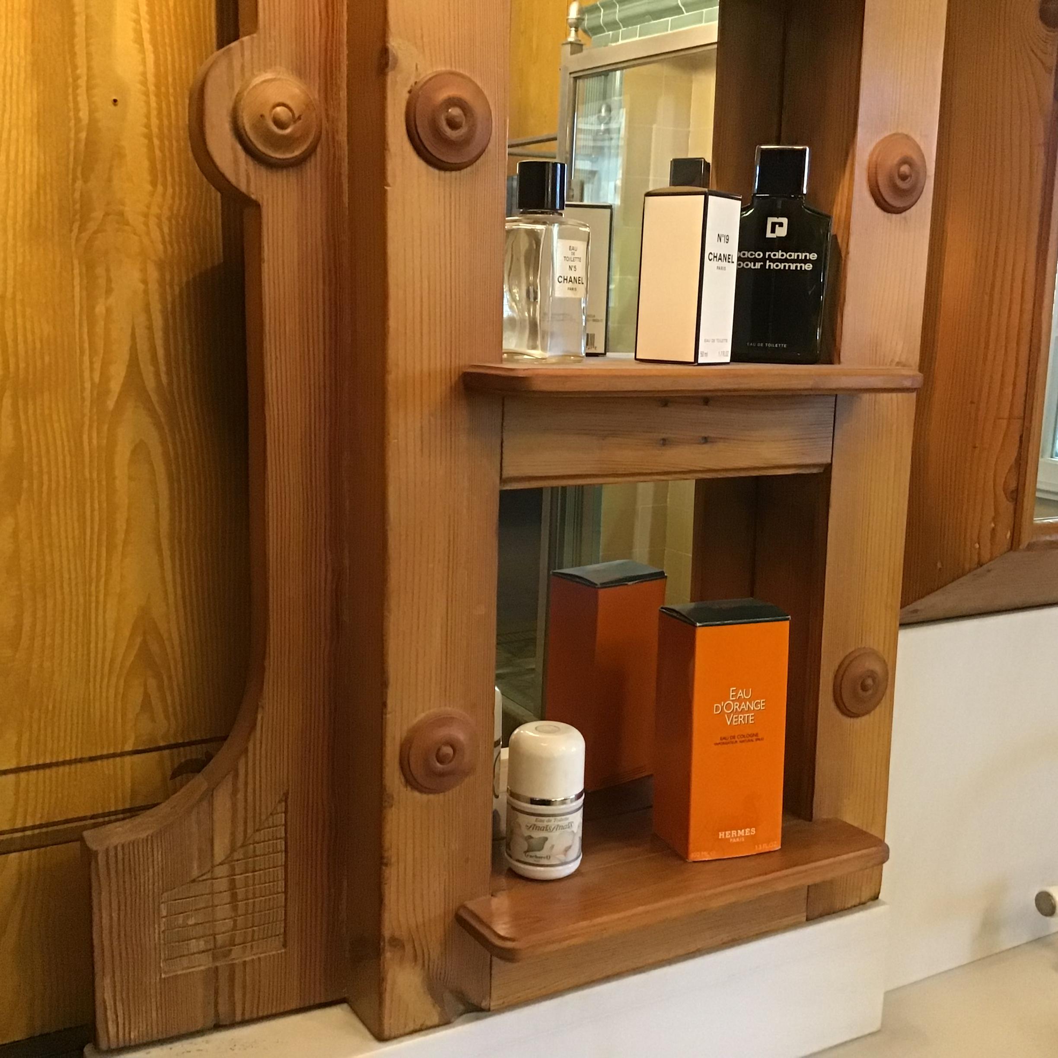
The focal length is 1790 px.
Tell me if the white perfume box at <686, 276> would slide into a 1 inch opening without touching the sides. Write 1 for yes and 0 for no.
0

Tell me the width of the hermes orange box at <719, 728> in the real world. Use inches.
Maybe 3.3 inches.

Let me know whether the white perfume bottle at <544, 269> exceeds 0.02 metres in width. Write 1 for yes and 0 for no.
1

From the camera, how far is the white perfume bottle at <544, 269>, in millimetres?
Roughly 1104 millimetres from the viewpoint.

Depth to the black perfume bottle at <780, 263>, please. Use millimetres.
1165 millimetres.

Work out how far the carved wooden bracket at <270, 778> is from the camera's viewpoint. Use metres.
It's 1.063 metres away.

